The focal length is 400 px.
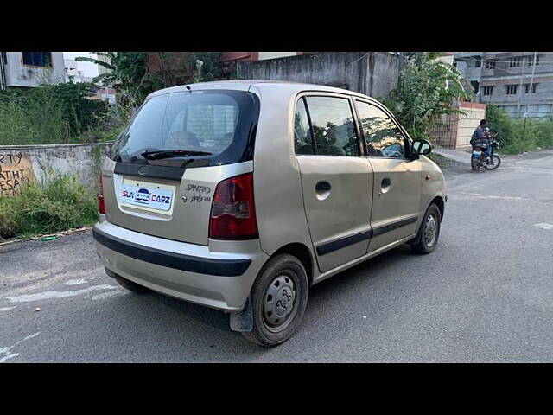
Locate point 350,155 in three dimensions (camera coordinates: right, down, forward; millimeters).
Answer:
(634, -448, 3473)

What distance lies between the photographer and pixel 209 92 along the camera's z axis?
289 cm

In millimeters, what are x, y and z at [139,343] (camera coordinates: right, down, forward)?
(-991, 984, 2928)

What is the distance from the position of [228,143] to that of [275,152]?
32cm

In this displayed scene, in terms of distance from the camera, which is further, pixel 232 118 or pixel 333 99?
pixel 333 99

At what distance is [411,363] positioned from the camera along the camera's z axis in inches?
107

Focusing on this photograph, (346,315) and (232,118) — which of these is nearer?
(232,118)

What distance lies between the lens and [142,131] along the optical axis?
10.0ft

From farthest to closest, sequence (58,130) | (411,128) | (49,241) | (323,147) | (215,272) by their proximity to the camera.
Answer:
(411,128)
(58,130)
(49,241)
(323,147)
(215,272)

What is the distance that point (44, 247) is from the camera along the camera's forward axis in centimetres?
502

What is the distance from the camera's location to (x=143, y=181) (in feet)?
9.30

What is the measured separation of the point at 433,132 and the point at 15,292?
729 inches

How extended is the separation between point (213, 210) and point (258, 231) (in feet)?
1.04

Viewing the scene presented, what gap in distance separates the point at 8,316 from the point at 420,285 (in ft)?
12.2

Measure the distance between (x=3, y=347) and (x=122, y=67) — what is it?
17.2m

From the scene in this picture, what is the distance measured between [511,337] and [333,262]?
1426mm

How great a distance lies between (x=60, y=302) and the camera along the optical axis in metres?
3.60

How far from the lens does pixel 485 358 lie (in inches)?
109

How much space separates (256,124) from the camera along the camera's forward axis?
266 cm

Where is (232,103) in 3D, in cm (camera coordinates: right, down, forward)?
(-30, -71, 275)

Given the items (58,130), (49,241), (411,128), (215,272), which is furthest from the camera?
(411,128)

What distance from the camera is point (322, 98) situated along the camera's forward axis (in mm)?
3334

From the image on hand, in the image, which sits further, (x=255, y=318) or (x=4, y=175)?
(x=4, y=175)
